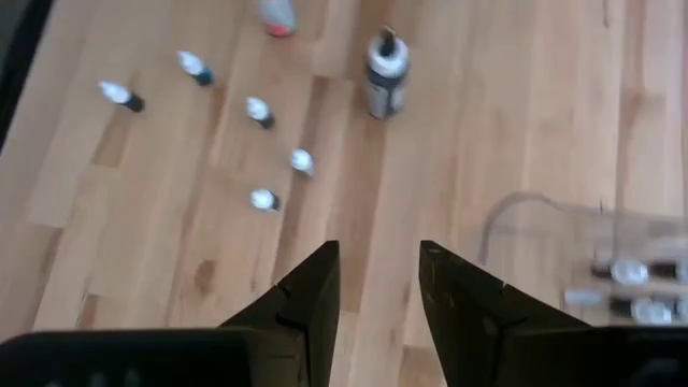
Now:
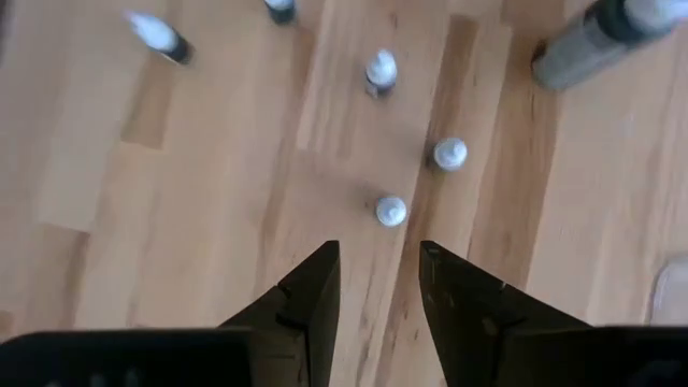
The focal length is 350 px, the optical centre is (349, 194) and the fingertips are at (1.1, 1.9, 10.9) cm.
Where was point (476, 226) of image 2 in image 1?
[332, 213]
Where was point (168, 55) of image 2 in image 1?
[128, 107]
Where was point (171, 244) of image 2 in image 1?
[120, 234]
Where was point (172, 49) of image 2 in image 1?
[128, 103]
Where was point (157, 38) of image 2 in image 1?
[119, 96]
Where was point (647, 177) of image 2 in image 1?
[448, 175]
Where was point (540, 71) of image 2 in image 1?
[370, 108]
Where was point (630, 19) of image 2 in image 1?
[376, 72]
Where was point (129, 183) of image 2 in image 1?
[94, 192]
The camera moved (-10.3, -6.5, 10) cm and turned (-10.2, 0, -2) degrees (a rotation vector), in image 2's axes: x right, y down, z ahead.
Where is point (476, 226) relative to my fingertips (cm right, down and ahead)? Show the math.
Match in image 1: (332, 213)
Lens distortion: small
With the camera's turn undone = (332, 213) rotated by (10.2, 0, 2) degrees = (332, 150)
Shift in x = 332 - 476 = -144 px
Pixels from centre = 332 - 349 = -17 px
Depth = (focal length * move right - pixels from centre * move ahead) / shift = (350 * (-10.3) - (-17) * 10) / (-144) = (-3605 - (-170)) / (-144) = -3435 / (-144) = 23.9 cm
Right of the camera = (x - centre x) * depth / focal length = (476 - 349) * 23.9 / 350 = 8.7 cm
Down from the camera = (y - centre y) * depth / focal length = (226 - 194) * 23.9 / 350 = 2.2 cm
From the fingertips = (right, down, depth) - fingertips = (8.7, 2.2, 23.9) - (1.1, 1.9, 10.9) = (7.6, 0.3, 13.0) cm
Would closing now pinch that exact spot? no
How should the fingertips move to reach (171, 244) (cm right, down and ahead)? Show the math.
Match in image 1: (120, 234)
Lens distortion: small
With the camera's turn undone = (120, 234) rotated by (10.2, 0, 2) degrees = (120, 164)
Shift in y = 164 - 244 = -80 px
Pixels from centre = 164 - 194 = -30 px
Depth = (focal length * move down - pixels from centre * move ahead) / shift = (350 * (-6.5) - (-30) * 10) / (-80) = (-2275 - (-300)) / (-80) = -1975 / (-80) = 24.7 cm
Right of the camera: about -12.7 cm
Down from the camera: about 3.6 cm
From the fingertips = (right, down, depth) - fingertips = (-12.7, 3.6, 24.7) - (1.1, 1.9, 10.9) = (-13.8, 1.7, 13.8) cm
Would closing now pinch that exact spot? no
